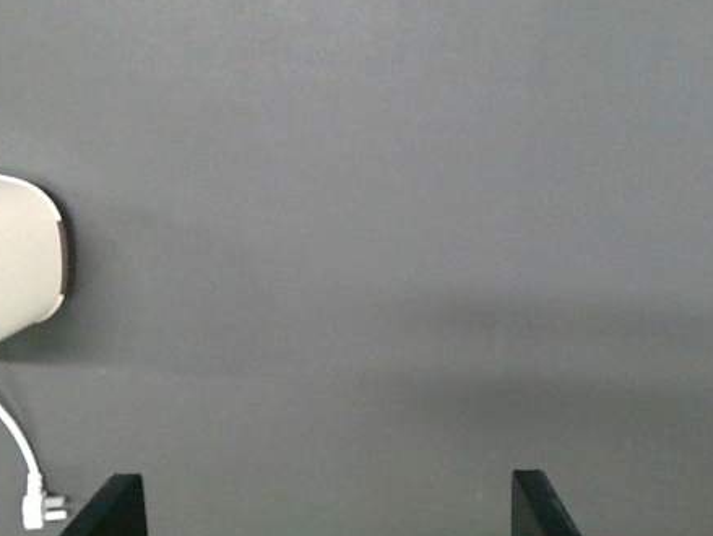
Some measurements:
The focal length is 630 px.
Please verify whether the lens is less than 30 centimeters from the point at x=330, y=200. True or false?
False.
